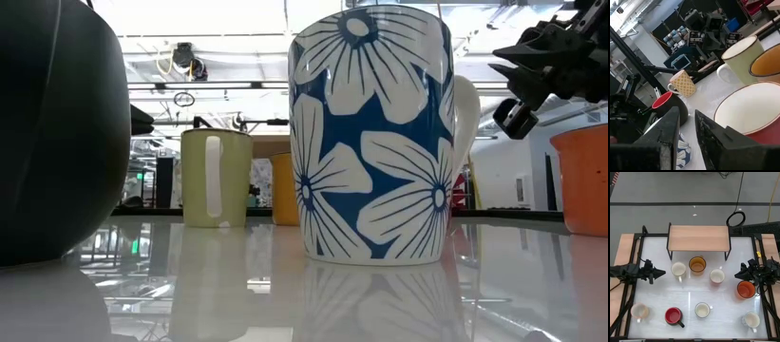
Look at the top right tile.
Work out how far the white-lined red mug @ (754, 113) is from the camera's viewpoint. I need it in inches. Looks like 7.4 inches.
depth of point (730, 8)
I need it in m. Its depth is about 4.056 meters.
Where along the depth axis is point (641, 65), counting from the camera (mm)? Around 759 millimeters.
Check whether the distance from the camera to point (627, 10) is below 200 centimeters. Nope.
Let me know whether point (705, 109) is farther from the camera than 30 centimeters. Yep.
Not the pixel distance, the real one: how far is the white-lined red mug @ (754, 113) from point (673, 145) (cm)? I get 14.5 centimeters.
